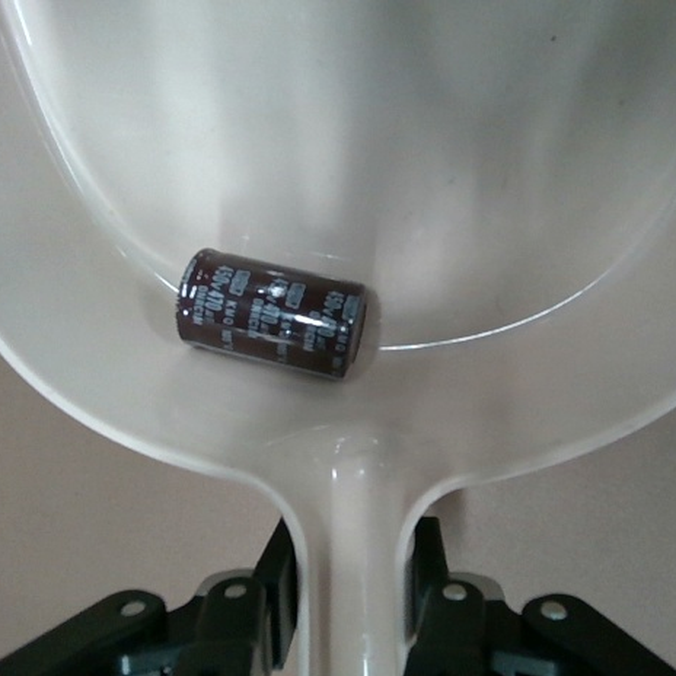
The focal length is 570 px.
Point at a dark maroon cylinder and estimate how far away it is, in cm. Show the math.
Position in the image: (273, 315)
Endpoints: (178, 292), (361, 335)
Apparent size = sqrt((361 - 178)^2 + (335 - 292)^2) = 188 px
Actual size: about 5.6 cm
Depth = focal length * actual size / apparent size = 570 * 5.6 / 188 = 17.0 cm
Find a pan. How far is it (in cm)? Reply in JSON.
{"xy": [433, 159], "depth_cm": 17.4}
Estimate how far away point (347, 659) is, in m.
0.134
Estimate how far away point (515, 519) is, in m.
0.205
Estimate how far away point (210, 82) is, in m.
0.172
